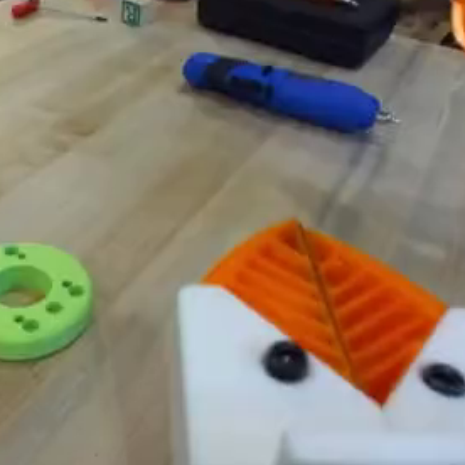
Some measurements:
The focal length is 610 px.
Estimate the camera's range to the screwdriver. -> about 61.9 centimetres
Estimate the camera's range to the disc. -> about 39.4 centimetres
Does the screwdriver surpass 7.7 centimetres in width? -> no
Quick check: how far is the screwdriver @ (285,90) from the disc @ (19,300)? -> about 36.3 centimetres
